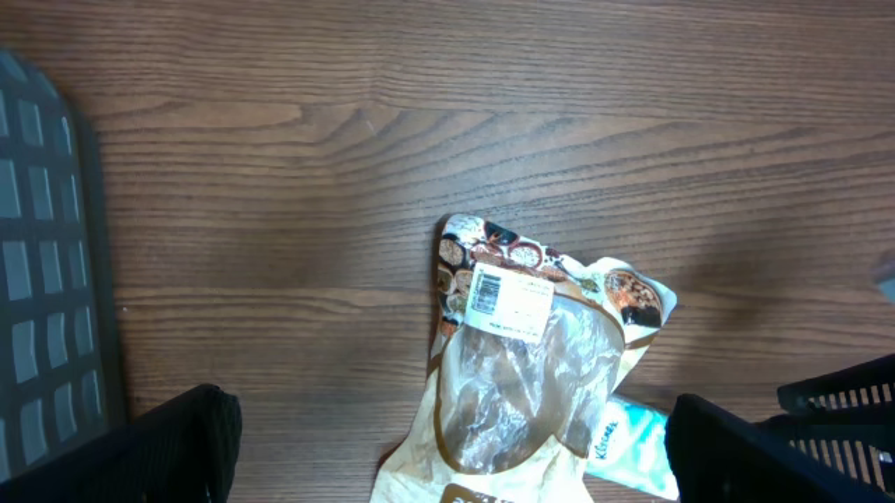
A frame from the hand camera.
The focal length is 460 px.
Estimate how far from the lens the snack bag at (x=551, y=322) is.
Options: 129 mm | 271 mm
271 mm
how far to the white barcode label from the fingertips
Options: 179 mm | 321 mm
179 mm
Give the horizontal offset in the image from the fingertips to the snack bag at (x=551, y=322).
Options: right: 61 mm | left: 61 mm
right: 61 mm
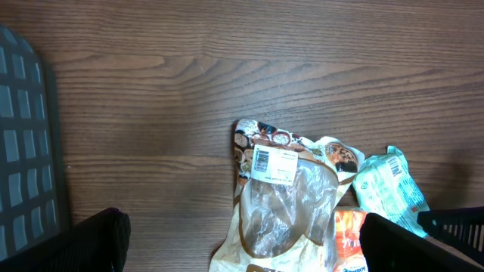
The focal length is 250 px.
Estimate how far from the lens the white barcode label at (x=274, y=161) is.
Options: 270 mm | 182 mm
270 mm
how far to the snack bag at (x=295, y=170) from the fingertips
Options: 93 mm | 185 mm
185 mm
Give the horizontal offset in the image from the fingertips to the white barcode label at (x=274, y=161).
Options: right: 35 mm | left: 35 mm
right: 35 mm
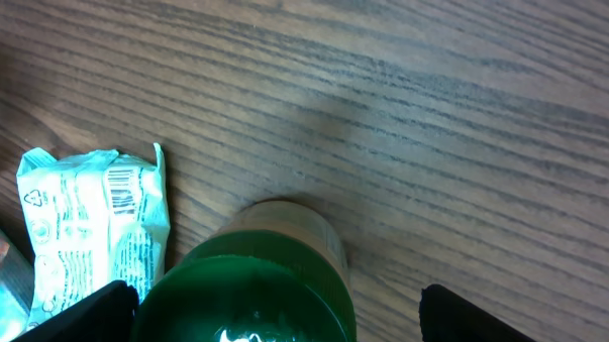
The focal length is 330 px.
Estimate how far from the lens the pale green packet at (x=92, y=195) is.
Options: 454 mm | 95 mm | 270 mm | 160 mm
160 mm
how far to the barcode at (x=119, y=176) from the fingertips
Options: 108 mm | 68 mm
108 mm
Give the horizontal offset in the image from the fingertips to the pale green packet at (x=92, y=195).
Options: left: 95 mm | right: 95 mm
left: 95 mm
